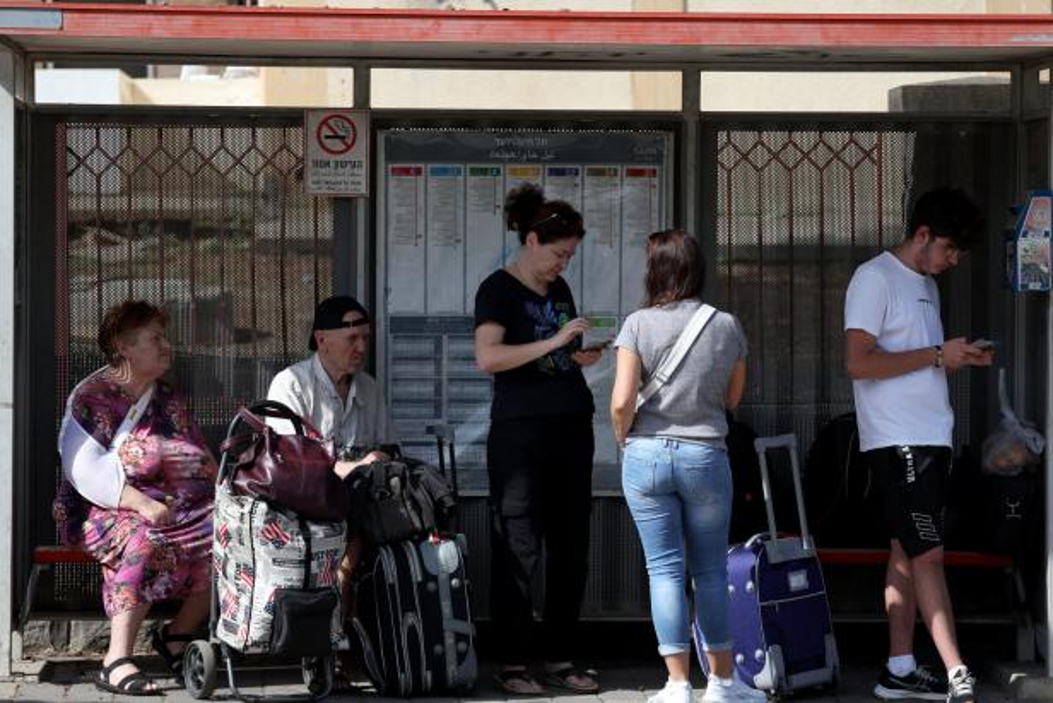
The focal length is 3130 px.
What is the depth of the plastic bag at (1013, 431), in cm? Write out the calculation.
Edge pixels: (1005, 369), (984, 470)
Physical span ≈ 37.5 cm
Span in the image = √((1005 - 984)² + (470 - 369)²) = 103 px
Distance = focal length × physical span / span in the image = 3130 × 37.5 / 103 = 1139.6 cm
